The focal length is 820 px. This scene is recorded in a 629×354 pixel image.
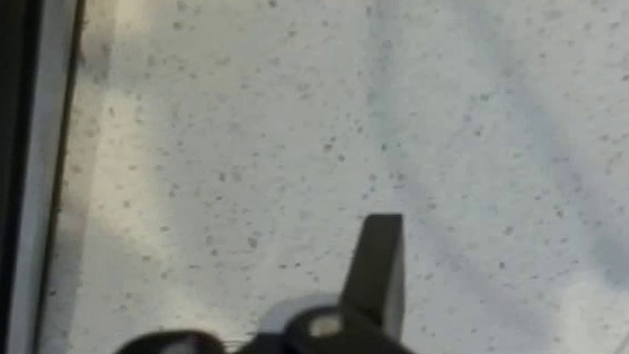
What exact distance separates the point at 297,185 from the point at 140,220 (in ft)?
0.22

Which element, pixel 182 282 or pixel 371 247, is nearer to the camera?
pixel 371 247

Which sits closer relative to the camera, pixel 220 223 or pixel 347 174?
pixel 347 174

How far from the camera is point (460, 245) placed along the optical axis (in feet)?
1.04

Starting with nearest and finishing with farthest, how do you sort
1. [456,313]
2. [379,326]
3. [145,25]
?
[379,326] → [145,25] → [456,313]

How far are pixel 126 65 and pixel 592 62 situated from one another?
0.17m

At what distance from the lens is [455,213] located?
0.31 metres

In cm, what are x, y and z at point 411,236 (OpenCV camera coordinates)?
(3.8, 2.4, 32.1)

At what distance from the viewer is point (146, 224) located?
0.34m

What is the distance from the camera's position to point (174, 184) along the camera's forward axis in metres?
0.33

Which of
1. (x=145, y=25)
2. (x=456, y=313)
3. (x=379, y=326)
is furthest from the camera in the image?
(x=456, y=313)

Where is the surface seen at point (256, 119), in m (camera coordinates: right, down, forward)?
(-0.021, -0.021, 0.313)

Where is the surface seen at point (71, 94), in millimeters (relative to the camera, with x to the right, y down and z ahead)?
(-88, -31, 324)

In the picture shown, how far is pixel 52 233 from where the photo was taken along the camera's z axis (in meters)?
0.36

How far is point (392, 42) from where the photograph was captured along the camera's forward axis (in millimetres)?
286

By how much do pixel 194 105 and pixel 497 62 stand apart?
11.4cm

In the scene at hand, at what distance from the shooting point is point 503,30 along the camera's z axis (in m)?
0.27

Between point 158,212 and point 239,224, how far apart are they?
32mm

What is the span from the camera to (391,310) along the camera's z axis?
0.437ft

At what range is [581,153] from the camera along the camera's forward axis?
0.29 meters

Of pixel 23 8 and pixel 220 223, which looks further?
pixel 220 223

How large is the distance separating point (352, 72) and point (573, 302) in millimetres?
129
